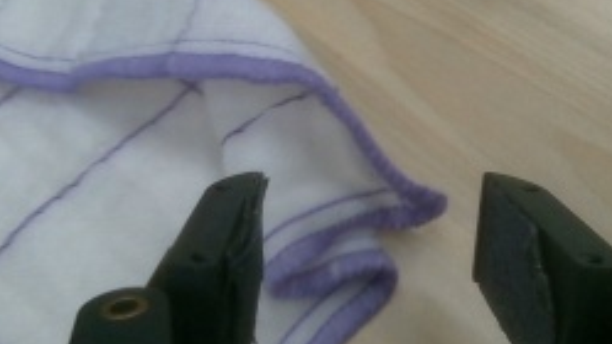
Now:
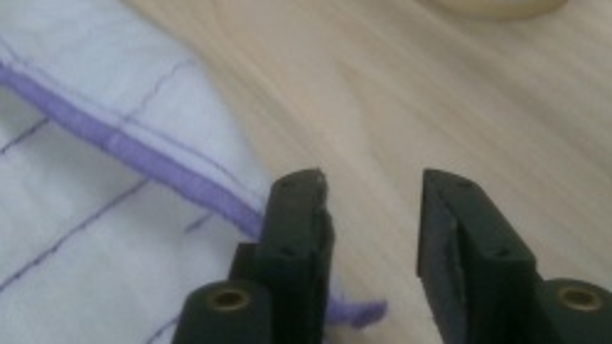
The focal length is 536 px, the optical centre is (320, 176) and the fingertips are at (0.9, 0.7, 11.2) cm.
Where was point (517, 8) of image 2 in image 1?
out of view
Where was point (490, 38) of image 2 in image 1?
out of view
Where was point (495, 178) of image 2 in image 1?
[516, 79]
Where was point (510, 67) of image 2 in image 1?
out of view
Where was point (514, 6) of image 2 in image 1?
out of view
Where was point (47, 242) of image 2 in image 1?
[68, 177]
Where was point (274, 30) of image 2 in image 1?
out of view
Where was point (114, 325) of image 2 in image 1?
[149, 249]
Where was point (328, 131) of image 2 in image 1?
[346, 52]
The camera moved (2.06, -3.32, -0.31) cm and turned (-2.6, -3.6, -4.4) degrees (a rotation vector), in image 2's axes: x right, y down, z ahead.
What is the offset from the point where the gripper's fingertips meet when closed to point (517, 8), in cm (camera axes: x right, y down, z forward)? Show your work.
Match in image 1: out of view, so can't triangulate
Depth by eye ≈ 18.2 cm
Right of the camera = (x - centre x) · depth / focal length = (517 - 320) · 18.2 / 536 = 6.7 cm
Down from the camera = (y - centre y) · depth / focal length = (8 - 176) · 18.2 / 536 = -5.7 cm
Offset = (right, down, depth) - fingertips = (6.7, -5.7, 18.2) - (0.9, 0.7, 11.2) = (5.8, -6.4, 7.0) cm
Between the fingers? no
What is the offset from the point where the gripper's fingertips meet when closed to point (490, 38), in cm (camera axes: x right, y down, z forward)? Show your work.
Match in image 1: out of view, so can't triangulate
Depth by eye ≈ 18.6 cm
Right of the camera = (x - centre x) · depth / focal length = (490 - 320) · 18.6 / 536 = 5.9 cm
Down from the camera = (y - centre y) · depth / focal length = (38 - 176) · 18.6 / 536 = -4.8 cm
Offset = (right, down, depth) - fingertips = (5.9, -4.8, 18.6) - (0.9, 0.7, 11.2) = (5.0, -5.5, 7.4) cm
Between the fingers? no
